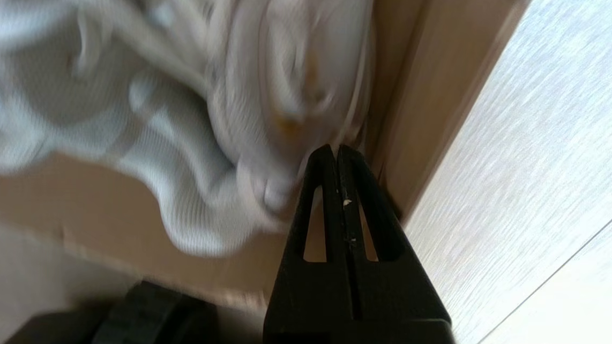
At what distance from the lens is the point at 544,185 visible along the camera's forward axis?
22.3 cm

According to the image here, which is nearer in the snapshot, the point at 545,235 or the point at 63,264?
the point at 545,235

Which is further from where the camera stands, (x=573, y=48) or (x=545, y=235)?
(x=545, y=235)

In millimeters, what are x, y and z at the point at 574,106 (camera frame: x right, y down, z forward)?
(150, -37, 190)

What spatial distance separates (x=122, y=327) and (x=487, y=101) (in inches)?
13.96

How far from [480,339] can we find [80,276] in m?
0.513

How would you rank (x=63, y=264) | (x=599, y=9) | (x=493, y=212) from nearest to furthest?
(x=599, y=9)
(x=493, y=212)
(x=63, y=264)

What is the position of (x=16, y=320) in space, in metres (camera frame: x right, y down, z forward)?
(-0.548, 0.281, 0.654)

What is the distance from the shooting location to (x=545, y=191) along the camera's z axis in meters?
0.226

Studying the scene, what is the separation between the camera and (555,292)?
27.8cm

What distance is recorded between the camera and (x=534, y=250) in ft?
0.841

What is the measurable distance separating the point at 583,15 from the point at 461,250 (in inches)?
7.01

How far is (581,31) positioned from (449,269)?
197 mm

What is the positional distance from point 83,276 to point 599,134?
0.585m

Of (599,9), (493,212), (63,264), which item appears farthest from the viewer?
(63,264)

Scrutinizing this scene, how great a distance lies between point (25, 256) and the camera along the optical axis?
0.498 m

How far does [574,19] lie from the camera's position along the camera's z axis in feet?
0.545

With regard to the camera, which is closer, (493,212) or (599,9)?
(599,9)

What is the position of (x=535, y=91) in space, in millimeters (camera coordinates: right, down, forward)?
(128, -45, 191)

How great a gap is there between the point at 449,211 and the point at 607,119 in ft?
0.352

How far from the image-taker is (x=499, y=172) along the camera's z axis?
0.741 ft

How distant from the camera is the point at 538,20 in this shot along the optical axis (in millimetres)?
170

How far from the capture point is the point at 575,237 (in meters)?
0.241
